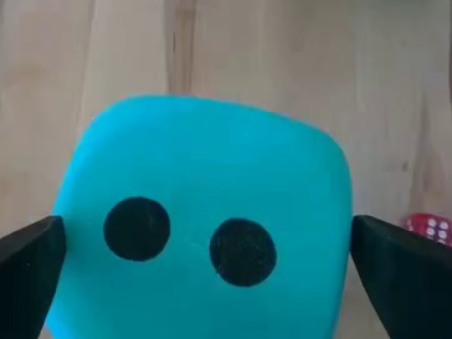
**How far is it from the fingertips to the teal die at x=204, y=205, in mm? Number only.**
8

